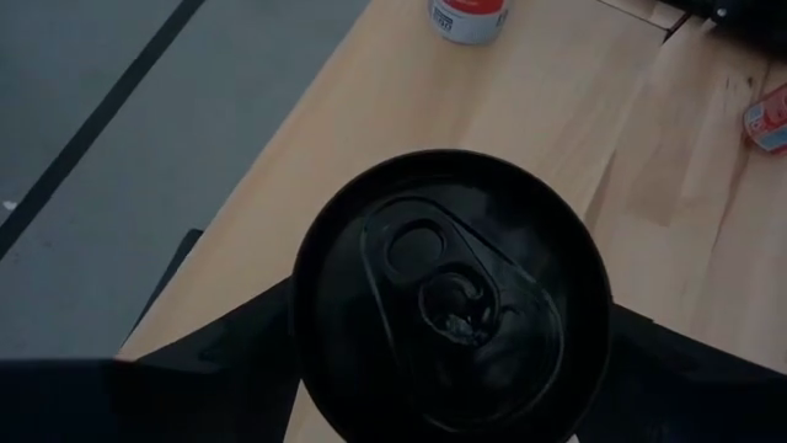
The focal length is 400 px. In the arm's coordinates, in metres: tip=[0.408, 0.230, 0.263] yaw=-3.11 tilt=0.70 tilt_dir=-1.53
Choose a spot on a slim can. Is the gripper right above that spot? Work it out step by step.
Slim can: at (469, 20)
Where the gripper would land: (432, 295)
Error right in the picture ≈ 0.036 m
Error up in the picture ≈ 0.190 m
Picture right, in the arm's axes = (cos(yaw), sin(yaw)) = (cos(-3.11), sin(-3.11)) = (-1.000, -0.032)
Picture up, in the arm's axes = (-sin(yaw), cos(yaw)) = (0.032, -1.000)
Move = error right · picture right + error up · picture up = 0.036 · (-1.000, -0.032) + 0.190 · (0.032, -1.000) = (-0.030, -0.191) m
Target = tip + move = (0.408, 0.230) + (-0.030, -0.191) = (0.378, 0.039) m
Distance to move = √((-0.030)² + (-0.191)²) = 0.193 m
Lined up (within 0.02 m)? 0.193 ≥ 0.02, so no
